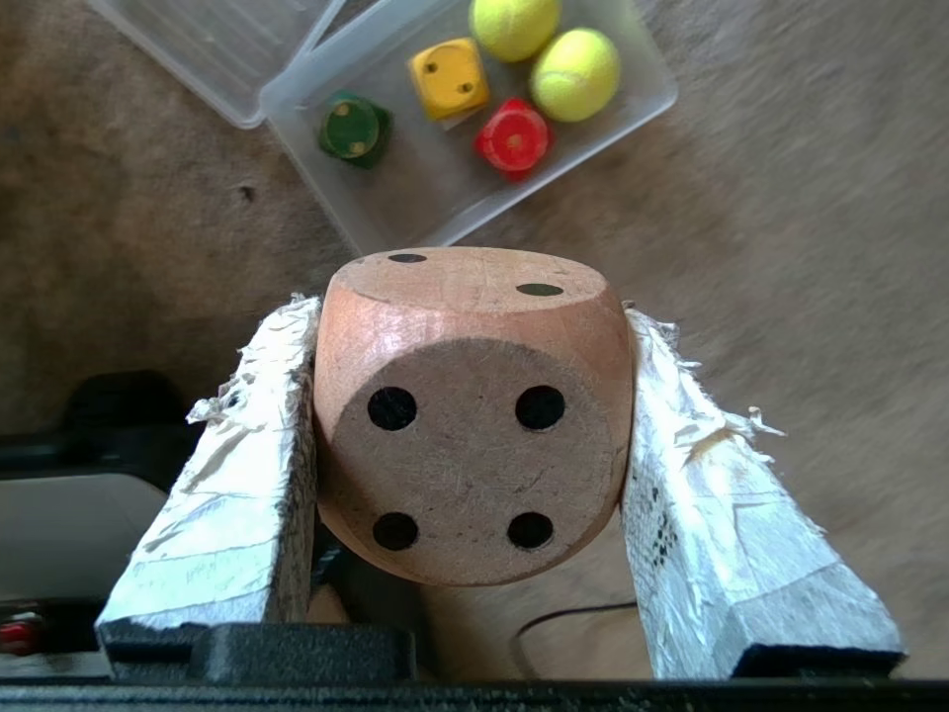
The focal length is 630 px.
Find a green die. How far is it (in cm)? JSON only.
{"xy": [353, 136], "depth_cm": 51.1}
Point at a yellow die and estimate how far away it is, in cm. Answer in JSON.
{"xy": [450, 82], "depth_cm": 49.4}
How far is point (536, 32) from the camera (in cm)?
48.1
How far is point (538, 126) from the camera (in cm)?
49.7
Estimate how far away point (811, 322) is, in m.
0.574
